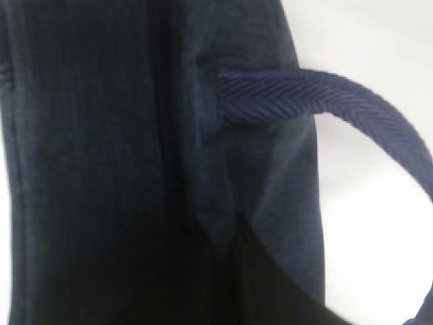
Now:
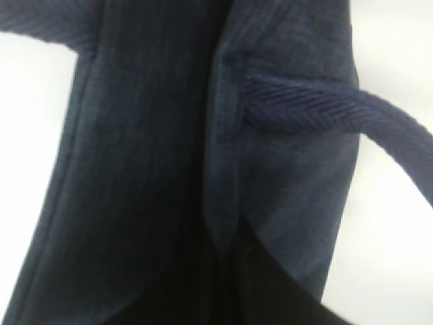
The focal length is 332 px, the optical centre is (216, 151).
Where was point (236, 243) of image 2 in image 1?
on the gripper
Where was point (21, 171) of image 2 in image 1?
out of view
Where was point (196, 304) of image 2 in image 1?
on the gripper
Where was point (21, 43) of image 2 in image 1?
out of view
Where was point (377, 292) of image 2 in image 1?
out of view
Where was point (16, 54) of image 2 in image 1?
out of view
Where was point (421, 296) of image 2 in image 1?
out of view
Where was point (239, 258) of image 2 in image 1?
on the gripper
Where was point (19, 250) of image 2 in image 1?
out of view
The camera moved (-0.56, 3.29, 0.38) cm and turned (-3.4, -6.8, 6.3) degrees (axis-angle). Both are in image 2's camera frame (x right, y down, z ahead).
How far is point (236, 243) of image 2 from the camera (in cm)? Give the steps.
In image 1: it moves with the camera, so can't triangulate
Depth ≈ 9.5 cm
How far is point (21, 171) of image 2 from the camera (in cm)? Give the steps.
In image 1: out of view, so can't triangulate
Depth ≈ 30.2 cm
